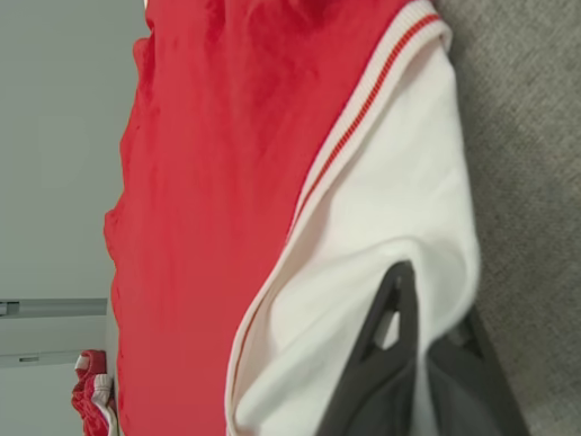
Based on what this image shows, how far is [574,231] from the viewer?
0.107m

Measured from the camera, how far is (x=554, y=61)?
10.9 cm

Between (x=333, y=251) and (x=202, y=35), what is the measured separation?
144mm

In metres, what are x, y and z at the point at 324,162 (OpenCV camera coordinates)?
(0.010, -0.016, 0.160)

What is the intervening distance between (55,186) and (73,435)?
40.8 cm

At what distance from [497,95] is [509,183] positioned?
20 mm

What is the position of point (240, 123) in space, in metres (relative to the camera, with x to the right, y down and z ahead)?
(-0.018, -0.035, 0.216)

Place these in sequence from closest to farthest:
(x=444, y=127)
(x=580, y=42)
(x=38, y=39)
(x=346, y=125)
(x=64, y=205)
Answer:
1. (x=580, y=42)
2. (x=444, y=127)
3. (x=346, y=125)
4. (x=38, y=39)
5. (x=64, y=205)

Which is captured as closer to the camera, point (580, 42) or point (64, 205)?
point (580, 42)

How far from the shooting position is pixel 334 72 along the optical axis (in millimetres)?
164

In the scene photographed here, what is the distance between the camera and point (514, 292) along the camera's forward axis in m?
0.121

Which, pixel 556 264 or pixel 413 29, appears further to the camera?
pixel 413 29

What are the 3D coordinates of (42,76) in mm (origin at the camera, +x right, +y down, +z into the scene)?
(-308, -180, 780)

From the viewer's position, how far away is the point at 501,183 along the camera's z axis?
0.401ft

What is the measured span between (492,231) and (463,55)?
43 millimetres

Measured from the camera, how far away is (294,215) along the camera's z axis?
17.0 centimetres

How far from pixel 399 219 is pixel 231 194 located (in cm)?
11.3

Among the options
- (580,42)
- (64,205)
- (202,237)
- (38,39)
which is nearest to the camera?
(580,42)

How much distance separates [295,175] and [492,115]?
0.077m

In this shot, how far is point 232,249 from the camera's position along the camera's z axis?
9.32 inches

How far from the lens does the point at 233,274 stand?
0.775ft

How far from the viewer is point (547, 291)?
11.4 centimetres

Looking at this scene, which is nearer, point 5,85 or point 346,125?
point 346,125
